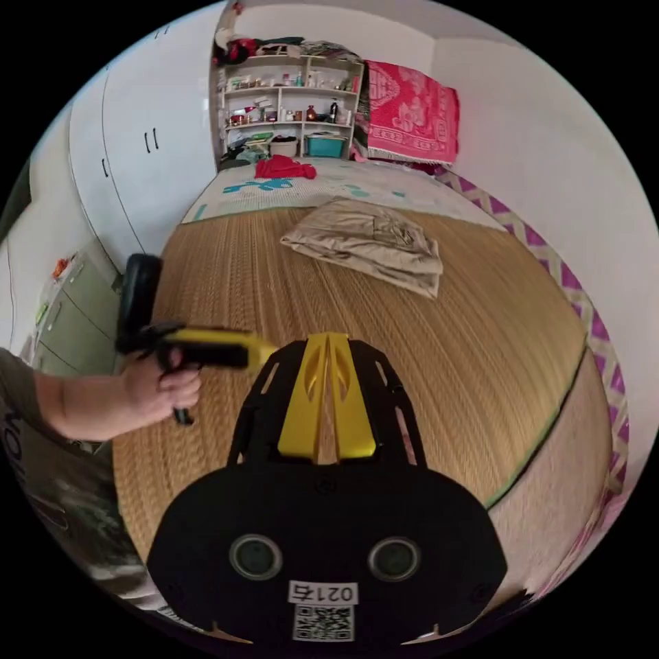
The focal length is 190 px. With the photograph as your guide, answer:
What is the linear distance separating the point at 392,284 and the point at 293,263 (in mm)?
267

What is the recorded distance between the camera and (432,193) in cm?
116.8

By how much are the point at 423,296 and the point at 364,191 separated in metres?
0.840

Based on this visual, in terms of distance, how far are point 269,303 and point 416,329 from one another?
0.333 m

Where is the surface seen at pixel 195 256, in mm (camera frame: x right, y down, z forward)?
(-424, -250, 489)

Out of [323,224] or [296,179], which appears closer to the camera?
[323,224]

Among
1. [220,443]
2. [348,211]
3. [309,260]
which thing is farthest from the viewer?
[348,211]

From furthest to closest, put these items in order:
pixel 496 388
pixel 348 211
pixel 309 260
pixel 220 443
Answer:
1. pixel 348 211
2. pixel 309 260
3. pixel 496 388
4. pixel 220 443

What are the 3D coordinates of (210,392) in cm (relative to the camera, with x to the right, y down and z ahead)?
(-21.8, 9.8, 30.0)

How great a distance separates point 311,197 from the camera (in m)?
0.782

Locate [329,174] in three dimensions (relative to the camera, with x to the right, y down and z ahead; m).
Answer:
(-0.018, -1.118, 1.072)

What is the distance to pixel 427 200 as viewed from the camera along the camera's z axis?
1.011 metres

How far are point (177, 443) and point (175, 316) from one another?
28.1 centimetres

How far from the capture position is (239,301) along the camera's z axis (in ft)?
1.344

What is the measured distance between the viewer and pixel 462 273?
57.6cm

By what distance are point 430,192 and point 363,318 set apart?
4.897 ft

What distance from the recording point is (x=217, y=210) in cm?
66.6

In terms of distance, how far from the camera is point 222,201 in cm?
72.5

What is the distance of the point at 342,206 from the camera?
2.441ft

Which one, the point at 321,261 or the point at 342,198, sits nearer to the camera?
the point at 321,261

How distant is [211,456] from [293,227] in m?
0.672

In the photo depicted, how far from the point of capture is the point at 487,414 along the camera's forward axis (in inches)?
12.63

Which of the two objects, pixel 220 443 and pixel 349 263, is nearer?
pixel 220 443
